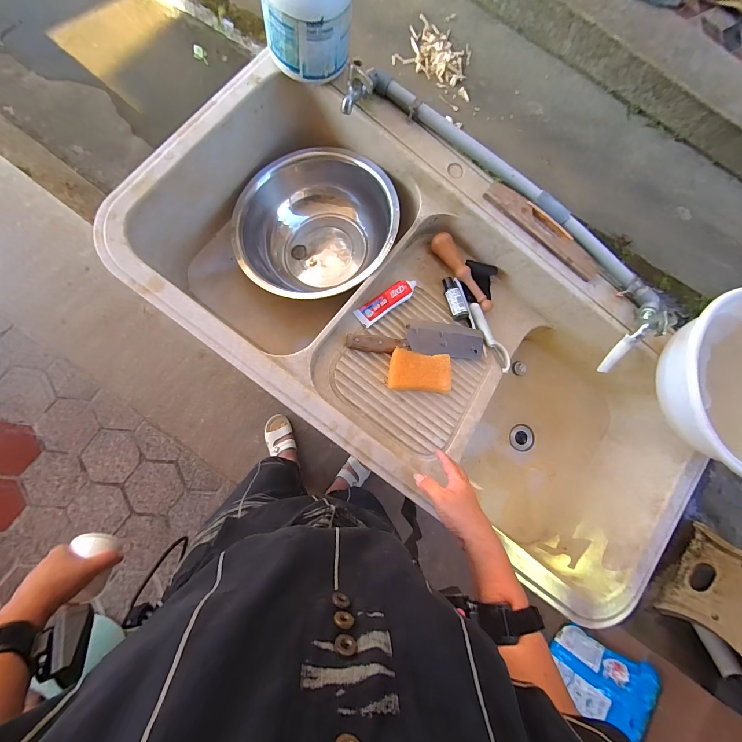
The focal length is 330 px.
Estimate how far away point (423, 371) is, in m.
0.604
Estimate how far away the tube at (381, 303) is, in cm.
65.8
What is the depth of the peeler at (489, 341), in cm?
70.6
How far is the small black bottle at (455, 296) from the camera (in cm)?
69.9
